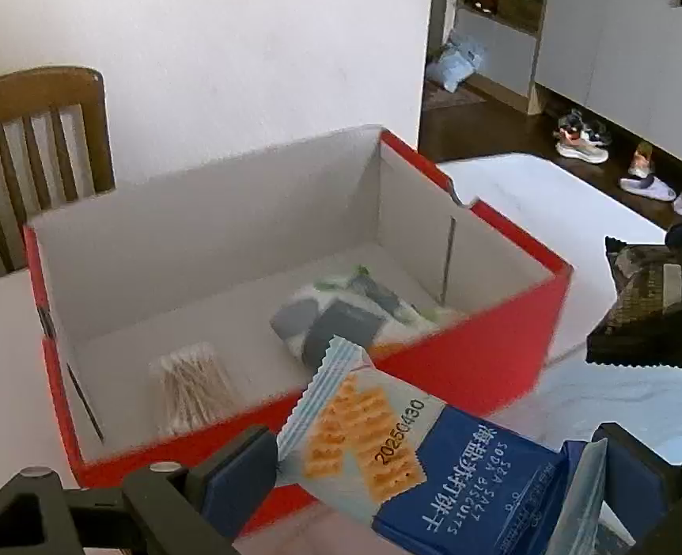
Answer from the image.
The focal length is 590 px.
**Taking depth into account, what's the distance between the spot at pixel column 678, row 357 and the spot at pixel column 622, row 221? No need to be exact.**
46 cm

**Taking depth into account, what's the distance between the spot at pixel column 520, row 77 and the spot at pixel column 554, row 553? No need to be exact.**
290 cm

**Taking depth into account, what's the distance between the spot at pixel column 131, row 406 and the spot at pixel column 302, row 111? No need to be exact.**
100 cm

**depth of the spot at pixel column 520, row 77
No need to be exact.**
269 cm

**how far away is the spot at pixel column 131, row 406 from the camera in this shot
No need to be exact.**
38 cm

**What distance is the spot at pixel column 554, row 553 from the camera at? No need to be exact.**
11 cm

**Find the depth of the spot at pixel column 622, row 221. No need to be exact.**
57 cm

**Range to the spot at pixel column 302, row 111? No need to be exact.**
127 cm

